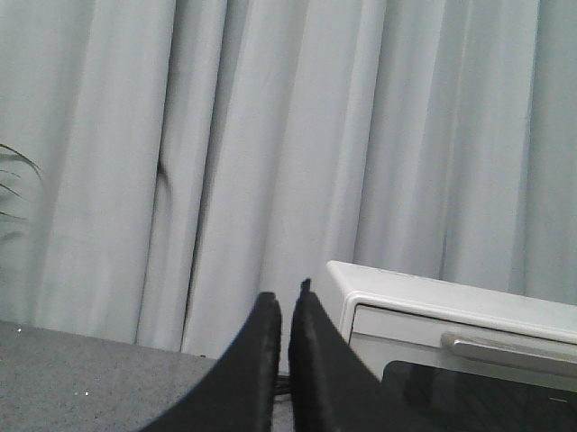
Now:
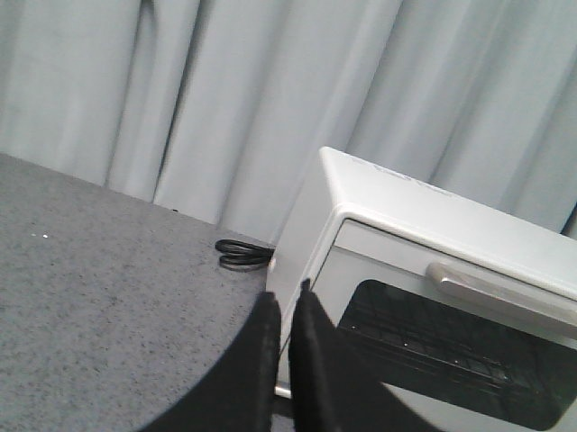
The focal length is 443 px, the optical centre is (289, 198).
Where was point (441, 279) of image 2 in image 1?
[454, 342]
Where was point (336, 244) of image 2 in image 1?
[355, 330]
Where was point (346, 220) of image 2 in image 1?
[358, 305]
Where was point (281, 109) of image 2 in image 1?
[286, 241]
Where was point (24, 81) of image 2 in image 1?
[61, 259]
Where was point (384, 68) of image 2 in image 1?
[367, 191]
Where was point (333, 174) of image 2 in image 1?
[340, 276]
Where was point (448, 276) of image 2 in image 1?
[460, 340]
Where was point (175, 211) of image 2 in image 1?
[203, 356]
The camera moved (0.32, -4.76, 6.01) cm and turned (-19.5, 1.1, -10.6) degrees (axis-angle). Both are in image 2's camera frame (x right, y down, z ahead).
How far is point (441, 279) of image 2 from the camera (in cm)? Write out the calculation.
In image 1: (454, 342)
Lens distortion: small
With the camera's turn undone = (454, 342) rotated by (19.5, -1.1, 10.6) degrees = (421, 212)
Parallax in y = 212 - 279 = -67 px
Pixels from centre = 212 - 198 = 14 px
Depth = (focal length · move down - pixels from centre · move ahead) / parallax = (443 · (-4.76) - 14 · 6.01) / (-67) = (-2108.68 - 84.14) / (-67) = -2192.82 / (-67) = 32.7 cm
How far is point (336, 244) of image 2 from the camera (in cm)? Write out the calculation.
In image 1: (355, 330)
Lens distortion: small
With the camera's turn undone = (355, 330) rotated by (19.5, -1.1, 10.6) degrees = (333, 185)
Parallax in y = 185 - 244 = -59 px
Pixels from centre = 185 - 198 = -13 px
Depth = (focal length · move down - pixels from centre · move ahead) / parallax = (443 · (-4.76) - (-13) · 6.01) / (-59) = (-2108.68 - (-78.13)) / (-59) = -2030.55 / (-59) = 34.4 cm
